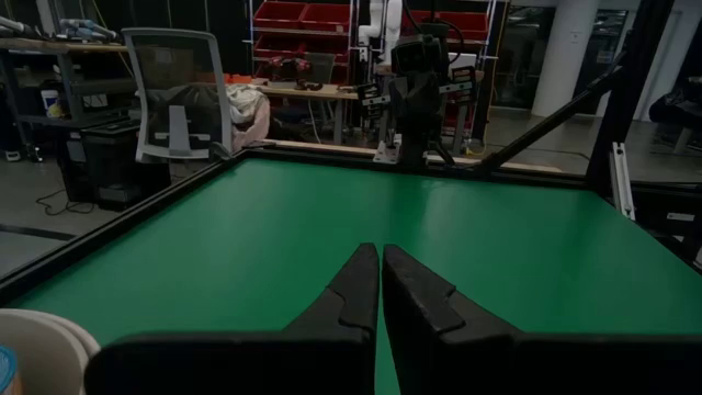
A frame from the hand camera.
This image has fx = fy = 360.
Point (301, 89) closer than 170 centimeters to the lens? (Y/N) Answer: N
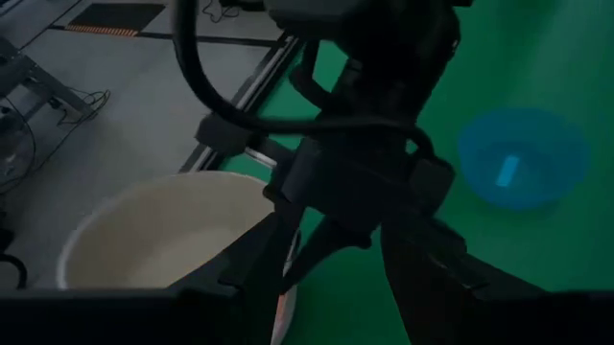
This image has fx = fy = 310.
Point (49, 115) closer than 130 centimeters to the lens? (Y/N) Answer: N
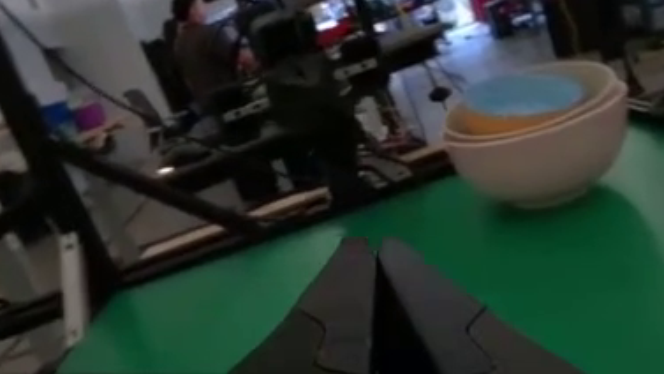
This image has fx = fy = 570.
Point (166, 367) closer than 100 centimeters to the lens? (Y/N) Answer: Y
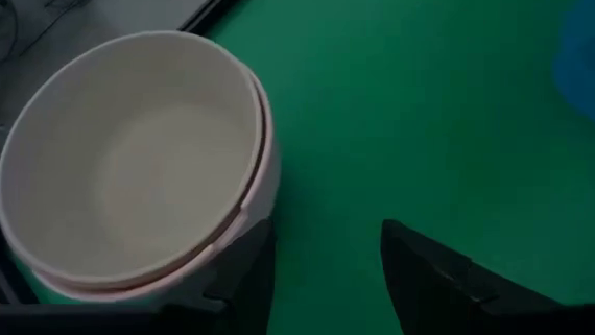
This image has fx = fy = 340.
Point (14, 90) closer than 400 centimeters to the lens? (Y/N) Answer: Y
